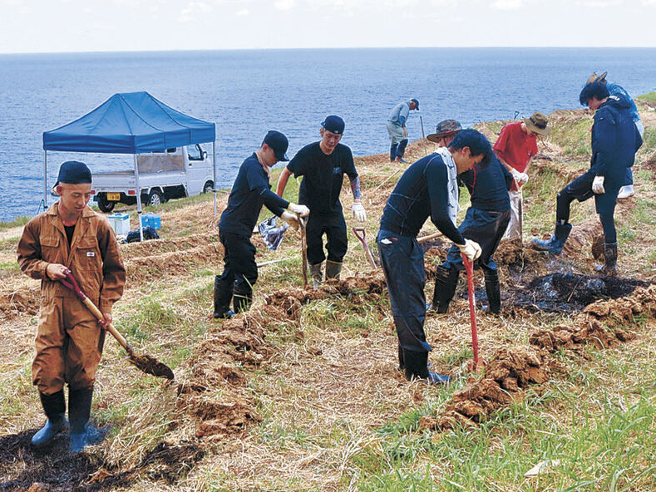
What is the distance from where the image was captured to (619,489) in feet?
10.6

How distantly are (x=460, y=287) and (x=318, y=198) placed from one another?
1859 millimetres

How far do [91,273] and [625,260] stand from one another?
628 centimetres

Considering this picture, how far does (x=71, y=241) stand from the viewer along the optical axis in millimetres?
4776

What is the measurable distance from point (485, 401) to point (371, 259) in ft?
11.1

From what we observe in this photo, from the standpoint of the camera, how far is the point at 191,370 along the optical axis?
218 inches

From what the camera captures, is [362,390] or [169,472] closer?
[169,472]

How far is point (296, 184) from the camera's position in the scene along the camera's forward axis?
18.8 meters

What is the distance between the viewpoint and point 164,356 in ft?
21.6

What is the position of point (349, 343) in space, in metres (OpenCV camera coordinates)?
(0.19, 0.87, 6.32)

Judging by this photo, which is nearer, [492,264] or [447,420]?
[447,420]

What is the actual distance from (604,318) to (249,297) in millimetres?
3516

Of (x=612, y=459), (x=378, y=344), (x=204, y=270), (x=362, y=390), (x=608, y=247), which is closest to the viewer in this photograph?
(x=612, y=459)

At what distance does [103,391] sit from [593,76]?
624 cm

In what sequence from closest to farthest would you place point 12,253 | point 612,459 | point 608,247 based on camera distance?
point 612,459 → point 608,247 → point 12,253

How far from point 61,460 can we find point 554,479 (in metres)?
3.15

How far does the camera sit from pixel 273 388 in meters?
5.36

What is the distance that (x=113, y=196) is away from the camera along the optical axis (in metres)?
18.3

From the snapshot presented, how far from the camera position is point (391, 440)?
167 inches

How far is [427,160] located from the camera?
16.3 ft

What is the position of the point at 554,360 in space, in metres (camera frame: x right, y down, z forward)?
(1.60, 0.81, 4.96)

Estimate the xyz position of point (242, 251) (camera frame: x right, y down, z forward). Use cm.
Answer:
(-85, 5, 707)
